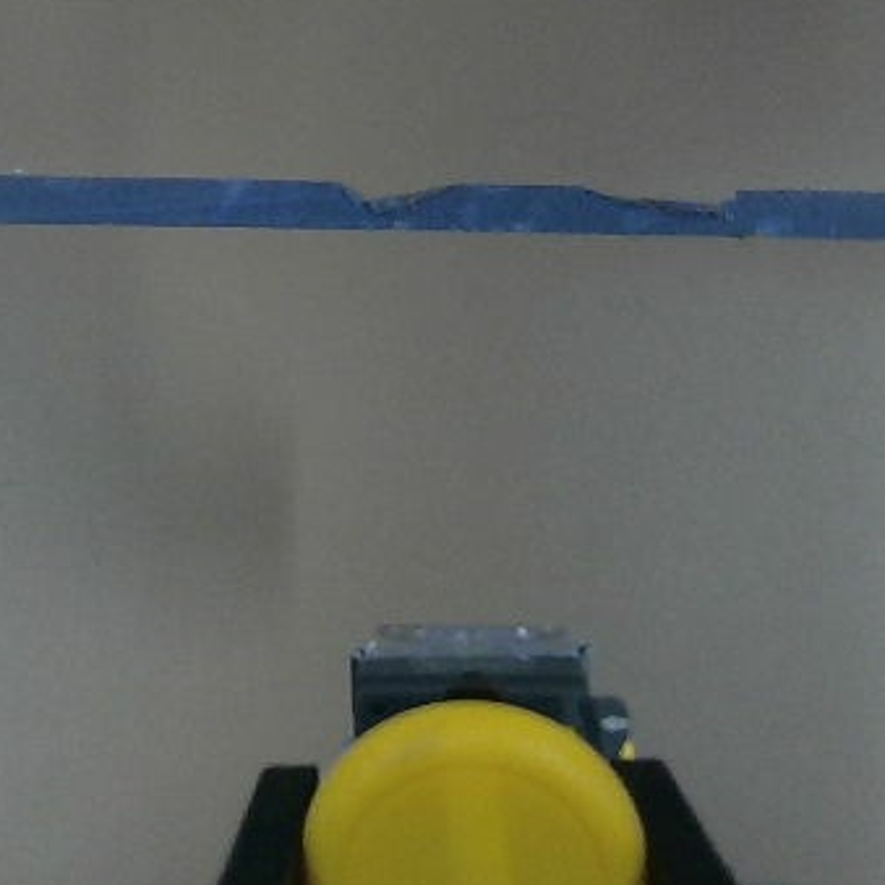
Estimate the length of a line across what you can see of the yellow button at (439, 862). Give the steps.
Physical size ≈ 3.8 cm
Edges: (306, 862), (643, 862)
Apparent size = 643 - 306 = 337 px
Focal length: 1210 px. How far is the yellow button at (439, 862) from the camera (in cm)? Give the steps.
Distance = focal length × physical size / apparent size = 1210 × 3.8 / 337 = 13.6 cm
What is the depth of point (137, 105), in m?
0.254
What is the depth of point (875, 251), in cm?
26.0
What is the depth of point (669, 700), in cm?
27.1
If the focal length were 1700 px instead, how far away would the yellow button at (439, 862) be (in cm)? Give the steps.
Distance = focal length × physical size / apparent size = 1700 × 3.8 / 337 = 19.2 cm
